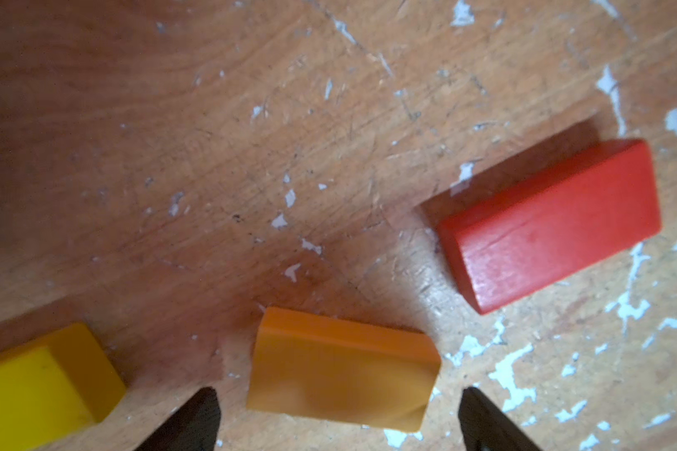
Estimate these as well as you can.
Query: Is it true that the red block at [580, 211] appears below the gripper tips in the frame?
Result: Nope.
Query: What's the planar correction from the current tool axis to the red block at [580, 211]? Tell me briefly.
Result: Move 7.2 cm to the right and 5.8 cm up.
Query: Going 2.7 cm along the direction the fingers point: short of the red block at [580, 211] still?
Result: Nope.
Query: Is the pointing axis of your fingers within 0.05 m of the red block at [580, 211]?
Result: Nope.
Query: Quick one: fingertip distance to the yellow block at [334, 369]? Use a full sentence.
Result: Measured at the fingertips, my distance to the yellow block at [334, 369] is 1.4 cm.
